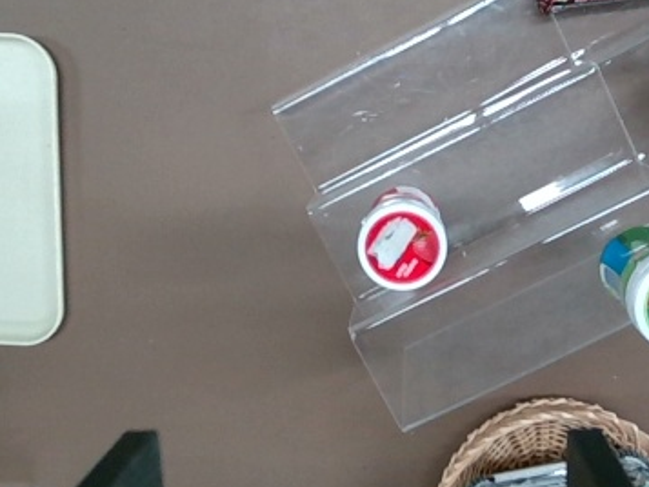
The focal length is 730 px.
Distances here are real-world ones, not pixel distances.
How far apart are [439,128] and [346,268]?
5.36 inches

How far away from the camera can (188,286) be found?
622mm

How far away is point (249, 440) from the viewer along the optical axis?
0.648 m

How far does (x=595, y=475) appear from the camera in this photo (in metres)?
0.120

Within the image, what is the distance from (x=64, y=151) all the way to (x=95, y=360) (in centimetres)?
17.8

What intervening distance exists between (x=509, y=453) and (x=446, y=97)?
302mm

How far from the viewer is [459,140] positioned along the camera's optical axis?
55.5 centimetres

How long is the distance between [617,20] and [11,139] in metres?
0.486

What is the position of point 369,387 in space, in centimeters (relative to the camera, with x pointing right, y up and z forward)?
(4.0, -12.3, 62.6)

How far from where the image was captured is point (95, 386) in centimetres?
65.7

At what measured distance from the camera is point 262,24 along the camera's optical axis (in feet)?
1.838

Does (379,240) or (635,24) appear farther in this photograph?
(635,24)

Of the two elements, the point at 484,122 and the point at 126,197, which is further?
the point at 126,197

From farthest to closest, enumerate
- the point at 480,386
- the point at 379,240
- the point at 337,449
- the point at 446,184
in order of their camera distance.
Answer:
the point at 337,449 > the point at 446,184 > the point at 480,386 > the point at 379,240

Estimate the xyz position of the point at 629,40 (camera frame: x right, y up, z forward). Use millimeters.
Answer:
(231, 154, 517)

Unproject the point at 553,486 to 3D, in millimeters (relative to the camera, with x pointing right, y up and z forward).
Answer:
(179, -190, 562)

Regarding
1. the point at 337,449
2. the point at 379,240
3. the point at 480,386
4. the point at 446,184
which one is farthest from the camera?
the point at 337,449

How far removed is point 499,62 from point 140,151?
294mm

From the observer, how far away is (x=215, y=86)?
1.894ft

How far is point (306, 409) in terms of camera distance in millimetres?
635

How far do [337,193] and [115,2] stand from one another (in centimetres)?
22.6

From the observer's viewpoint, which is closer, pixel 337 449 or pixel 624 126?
pixel 624 126

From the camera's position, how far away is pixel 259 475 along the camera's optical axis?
0.654 metres
